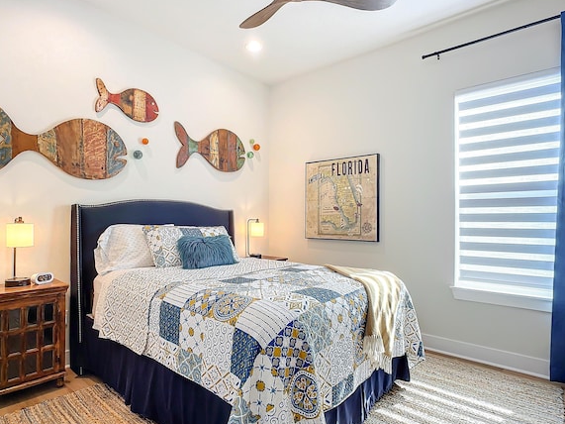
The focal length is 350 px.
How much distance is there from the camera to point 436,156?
339cm

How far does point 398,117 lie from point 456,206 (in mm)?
1075

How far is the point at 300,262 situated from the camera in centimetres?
446

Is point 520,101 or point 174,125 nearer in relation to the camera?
point 520,101

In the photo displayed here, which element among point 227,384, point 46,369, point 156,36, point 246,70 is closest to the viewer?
point 227,384

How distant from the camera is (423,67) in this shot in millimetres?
3501

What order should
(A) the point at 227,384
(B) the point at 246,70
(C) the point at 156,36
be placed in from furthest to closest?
(B) the point at 246,70 → (C) the point at 156,36 → (A) the point at 227,384

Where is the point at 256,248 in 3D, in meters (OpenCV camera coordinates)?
(-0.35, 0.48, 4.67)

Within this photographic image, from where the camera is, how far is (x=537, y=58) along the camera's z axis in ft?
9.49

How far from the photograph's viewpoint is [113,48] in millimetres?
3191

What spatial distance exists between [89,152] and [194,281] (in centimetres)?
168

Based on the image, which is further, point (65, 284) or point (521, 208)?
point (521, 208)

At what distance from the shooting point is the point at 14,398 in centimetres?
230

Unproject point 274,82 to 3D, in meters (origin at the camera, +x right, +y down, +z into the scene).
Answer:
(-0.11, -1.75, 4.78)

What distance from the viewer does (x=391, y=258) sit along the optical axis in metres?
3.67

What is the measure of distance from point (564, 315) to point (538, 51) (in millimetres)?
2051

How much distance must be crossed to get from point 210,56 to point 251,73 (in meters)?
0.64

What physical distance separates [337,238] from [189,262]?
187 centimetres

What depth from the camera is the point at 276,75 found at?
455 centimetres

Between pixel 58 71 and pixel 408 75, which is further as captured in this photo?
pixel 408 75

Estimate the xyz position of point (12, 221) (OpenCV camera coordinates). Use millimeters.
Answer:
(-2032, 70, 2565)

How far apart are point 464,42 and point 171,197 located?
3154 millimetres

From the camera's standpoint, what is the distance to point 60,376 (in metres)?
2.44
